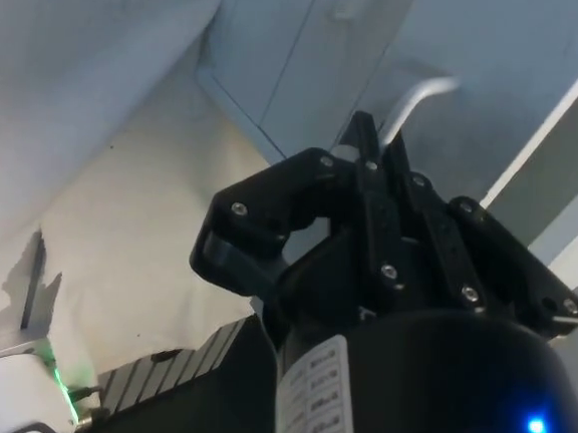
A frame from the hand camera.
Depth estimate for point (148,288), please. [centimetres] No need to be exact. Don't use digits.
eighty centimetres
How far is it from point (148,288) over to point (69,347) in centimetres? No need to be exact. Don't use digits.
thirteen centimetres
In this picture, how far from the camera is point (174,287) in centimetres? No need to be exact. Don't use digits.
eighty-four centimetres
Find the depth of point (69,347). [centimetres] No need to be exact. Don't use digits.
seventy-one centimetres
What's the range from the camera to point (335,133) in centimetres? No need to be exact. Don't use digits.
forty-six centimetres
